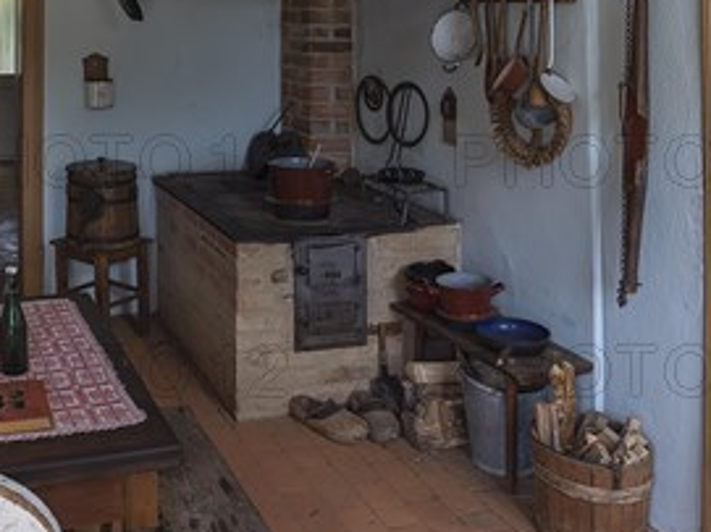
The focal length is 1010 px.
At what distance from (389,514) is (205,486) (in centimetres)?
112

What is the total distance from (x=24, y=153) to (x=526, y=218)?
2527 mm

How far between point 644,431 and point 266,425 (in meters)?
1.39

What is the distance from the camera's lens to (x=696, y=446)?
3.05 m

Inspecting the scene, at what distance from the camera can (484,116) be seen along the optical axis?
4.04m

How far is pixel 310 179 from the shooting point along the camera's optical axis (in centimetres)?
405

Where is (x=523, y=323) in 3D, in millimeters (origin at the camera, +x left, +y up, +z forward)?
(-573, -200, 3692)

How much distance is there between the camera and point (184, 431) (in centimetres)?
258

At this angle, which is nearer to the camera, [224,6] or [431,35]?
[431,35]

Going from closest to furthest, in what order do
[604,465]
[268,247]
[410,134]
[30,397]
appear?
1. [30,397]
2. [604,465]
3. [268,247]
4. [410,134]

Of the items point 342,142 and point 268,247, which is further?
point 342,142

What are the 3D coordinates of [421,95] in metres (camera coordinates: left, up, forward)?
(-0.28, 0.75, 4.50)

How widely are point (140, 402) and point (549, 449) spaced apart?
144cm

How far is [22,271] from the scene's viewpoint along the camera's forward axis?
4.99 meters

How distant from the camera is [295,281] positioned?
391 cm

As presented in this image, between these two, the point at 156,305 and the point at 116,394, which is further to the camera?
the point at 156,305

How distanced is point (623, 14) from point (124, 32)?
8.86ft

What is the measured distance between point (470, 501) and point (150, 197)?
2534mm

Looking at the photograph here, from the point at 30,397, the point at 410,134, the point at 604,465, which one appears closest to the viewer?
the point at 30,397

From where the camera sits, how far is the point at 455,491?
3.48 m

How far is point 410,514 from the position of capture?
3.29m

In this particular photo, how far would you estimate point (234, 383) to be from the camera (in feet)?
12.9

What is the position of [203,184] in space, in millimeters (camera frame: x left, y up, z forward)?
(746, 399, 4883)
